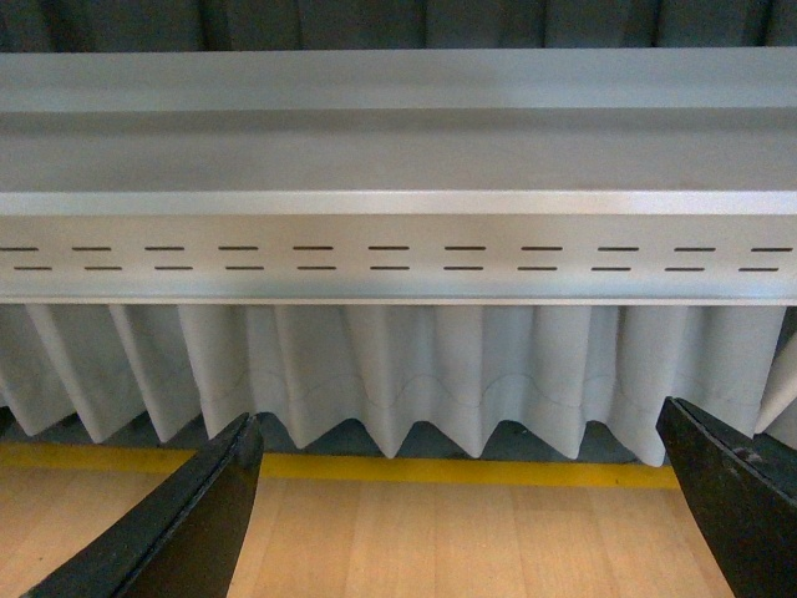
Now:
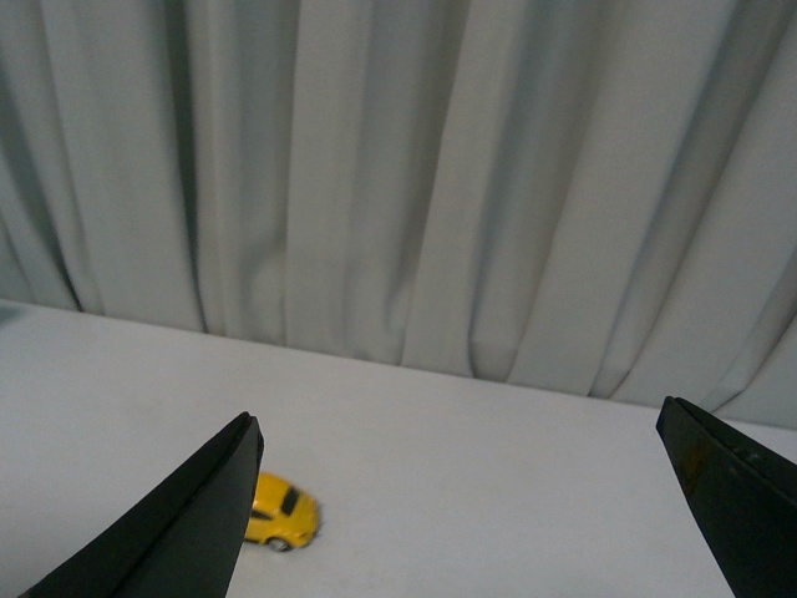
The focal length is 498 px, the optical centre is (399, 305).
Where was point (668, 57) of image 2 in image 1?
out of view
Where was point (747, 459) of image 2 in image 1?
on the gripper
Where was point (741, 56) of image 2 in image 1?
out of view
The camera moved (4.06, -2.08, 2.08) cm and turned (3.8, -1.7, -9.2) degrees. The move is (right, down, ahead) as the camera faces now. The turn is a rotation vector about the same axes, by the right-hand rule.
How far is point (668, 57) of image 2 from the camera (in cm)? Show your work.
Match in image 1: out of view, so can't triangulate
Depth ≈ 38.1 cm
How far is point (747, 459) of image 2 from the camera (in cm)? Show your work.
Match in image 1: it moves with the camera, so can't triangulate
Depth ≈ 7.9 cm
